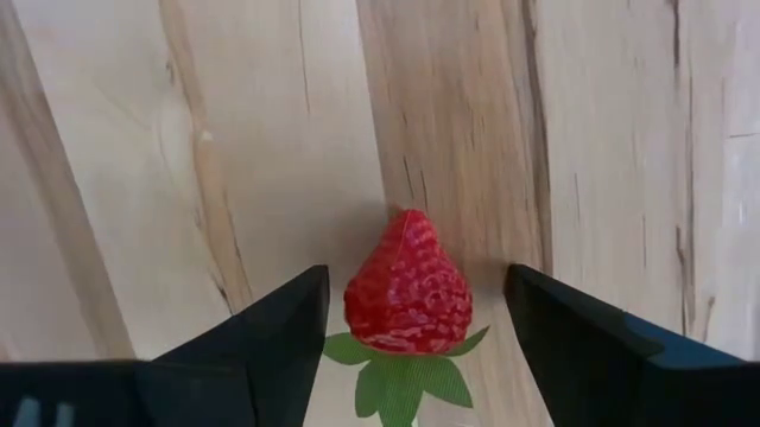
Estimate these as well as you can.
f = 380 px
The depth of the strawberry @ (407,288) is 8.9 cm.
The off-center distance of the strawberry @ (407,288) from the gripper centerline is 0.5 cm left.
